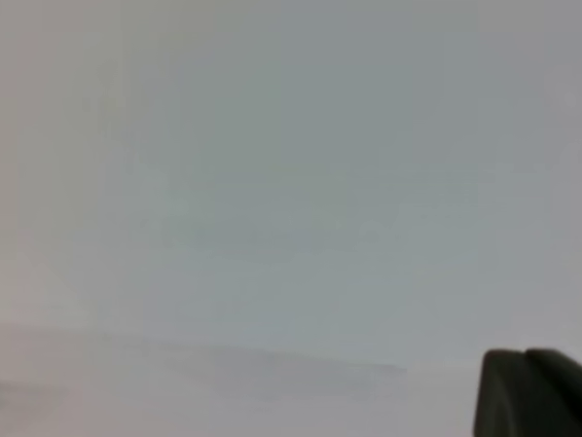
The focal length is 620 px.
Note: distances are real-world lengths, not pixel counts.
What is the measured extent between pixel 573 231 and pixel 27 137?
0.455 m

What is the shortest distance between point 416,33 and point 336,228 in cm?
16.7

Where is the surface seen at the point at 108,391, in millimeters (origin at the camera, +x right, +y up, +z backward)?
(-142, -134, -482)

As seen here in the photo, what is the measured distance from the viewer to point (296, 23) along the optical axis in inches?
18.45

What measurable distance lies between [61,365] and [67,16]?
27.6 cm

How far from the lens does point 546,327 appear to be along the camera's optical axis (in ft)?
1.840

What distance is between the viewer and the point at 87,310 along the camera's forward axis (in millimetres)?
564

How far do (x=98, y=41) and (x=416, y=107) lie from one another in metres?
0.250

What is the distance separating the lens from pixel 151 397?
1.583 feet

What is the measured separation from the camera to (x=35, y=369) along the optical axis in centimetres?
49.6

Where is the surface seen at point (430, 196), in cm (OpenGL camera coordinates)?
(11.4, 1.8, -51.7)

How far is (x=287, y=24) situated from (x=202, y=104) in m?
0.090

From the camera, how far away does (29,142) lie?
0.514 m

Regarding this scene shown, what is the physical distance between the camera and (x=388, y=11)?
1.505 feet

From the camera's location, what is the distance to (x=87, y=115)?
1.654 feet

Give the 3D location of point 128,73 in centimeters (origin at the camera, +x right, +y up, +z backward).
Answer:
(-12.8, 11.4, -49.1)

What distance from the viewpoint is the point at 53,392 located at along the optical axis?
470 mm

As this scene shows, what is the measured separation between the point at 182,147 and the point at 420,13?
208 mm
